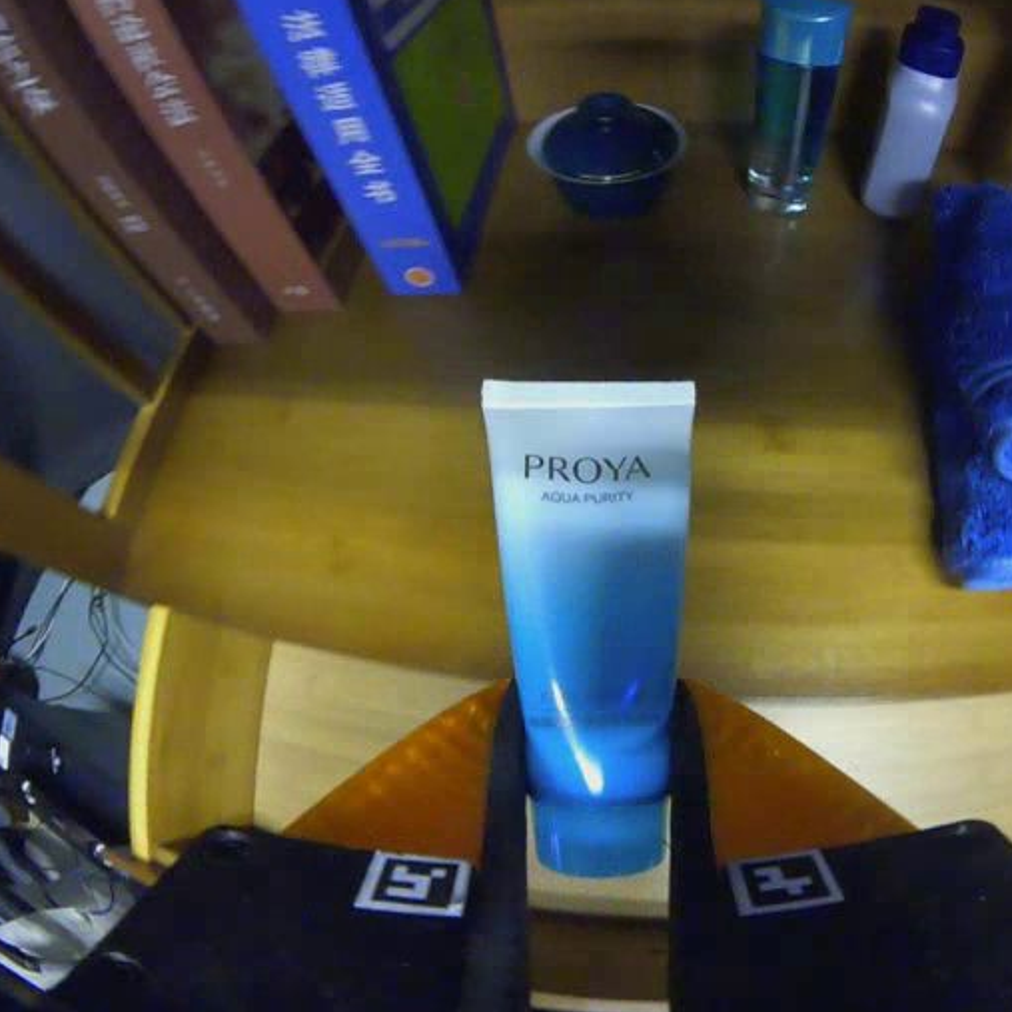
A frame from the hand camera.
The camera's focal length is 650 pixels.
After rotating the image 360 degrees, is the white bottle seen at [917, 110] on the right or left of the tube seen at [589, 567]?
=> right
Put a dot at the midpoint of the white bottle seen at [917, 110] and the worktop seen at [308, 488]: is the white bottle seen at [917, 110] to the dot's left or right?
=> right
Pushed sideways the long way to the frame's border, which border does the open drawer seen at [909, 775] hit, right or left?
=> left
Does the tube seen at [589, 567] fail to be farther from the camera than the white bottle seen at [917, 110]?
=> yes
